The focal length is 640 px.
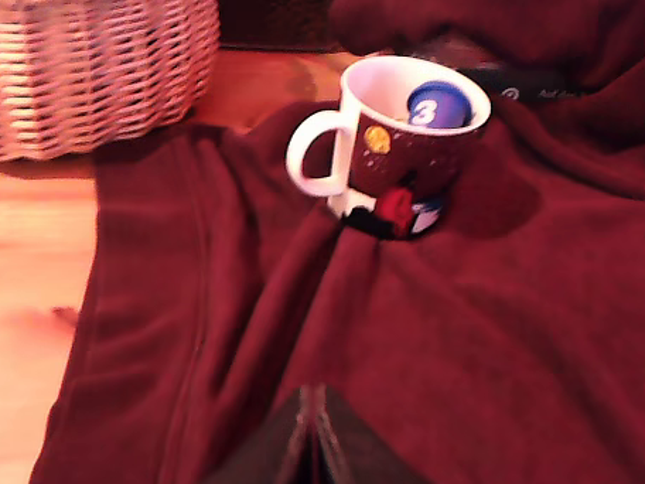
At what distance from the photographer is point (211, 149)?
1.365ft

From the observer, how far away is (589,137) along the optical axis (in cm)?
46.6

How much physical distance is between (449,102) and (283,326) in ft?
0.54

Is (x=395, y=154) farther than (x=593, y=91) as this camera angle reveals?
No

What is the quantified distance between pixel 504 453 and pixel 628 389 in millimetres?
80

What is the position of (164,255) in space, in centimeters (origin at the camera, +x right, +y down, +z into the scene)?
(-8.7, 0.7, 34.9)

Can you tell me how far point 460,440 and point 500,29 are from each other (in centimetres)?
26.9

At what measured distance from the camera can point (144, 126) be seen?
1.397 ft

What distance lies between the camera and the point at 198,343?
28.9cm

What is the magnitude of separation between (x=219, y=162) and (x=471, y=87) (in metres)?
0.16

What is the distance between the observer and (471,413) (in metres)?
0.29

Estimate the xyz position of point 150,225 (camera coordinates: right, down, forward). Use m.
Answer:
(-0.099, -0.009, 0.365)

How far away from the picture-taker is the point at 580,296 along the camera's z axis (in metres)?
0.36

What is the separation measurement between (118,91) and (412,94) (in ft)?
0.59

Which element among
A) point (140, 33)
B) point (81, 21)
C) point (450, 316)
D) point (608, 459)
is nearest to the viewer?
point (608, 459)

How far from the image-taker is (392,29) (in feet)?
1.43

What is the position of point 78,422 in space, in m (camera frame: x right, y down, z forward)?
(-0.102, 0.076, 0.261)

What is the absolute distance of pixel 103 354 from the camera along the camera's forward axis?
29.0 centimetres

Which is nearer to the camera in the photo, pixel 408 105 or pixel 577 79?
pixel 408 105

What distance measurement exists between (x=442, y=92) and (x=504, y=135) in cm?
9.9

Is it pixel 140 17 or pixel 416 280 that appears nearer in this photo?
pixel 416 280

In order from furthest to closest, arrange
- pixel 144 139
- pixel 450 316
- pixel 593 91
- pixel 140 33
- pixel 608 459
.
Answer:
pixel 593 91 → pixel 144 139 → pixel 140 33 → pixel 450 316 → pixel 608 459

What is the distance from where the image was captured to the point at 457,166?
35.5 cm
